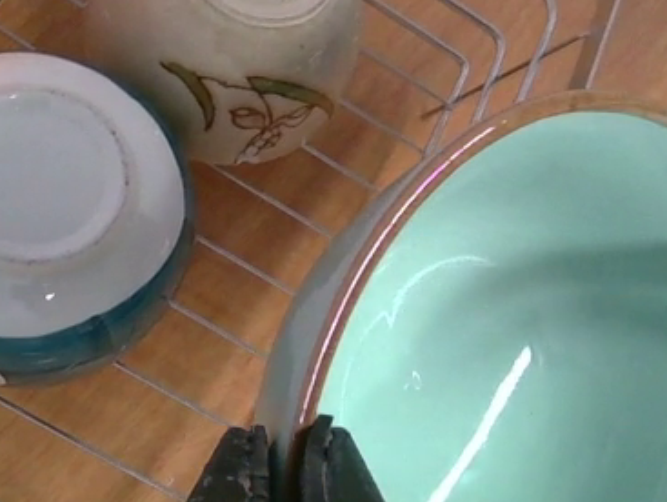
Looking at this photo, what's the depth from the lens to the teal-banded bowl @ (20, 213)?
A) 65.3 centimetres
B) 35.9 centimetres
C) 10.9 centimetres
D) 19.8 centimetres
D) 19.8 centimetres
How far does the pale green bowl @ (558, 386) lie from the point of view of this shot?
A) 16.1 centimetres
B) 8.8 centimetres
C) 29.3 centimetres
A) 16.1 centimetres
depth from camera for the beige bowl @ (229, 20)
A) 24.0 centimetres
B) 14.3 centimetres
A) 24.0 centimetres
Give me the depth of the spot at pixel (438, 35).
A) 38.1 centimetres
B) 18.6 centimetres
A) 38.1 centimetres
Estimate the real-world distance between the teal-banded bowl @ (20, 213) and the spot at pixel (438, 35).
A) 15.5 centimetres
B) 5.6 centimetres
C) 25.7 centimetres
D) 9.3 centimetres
C) 25.7 centimetres
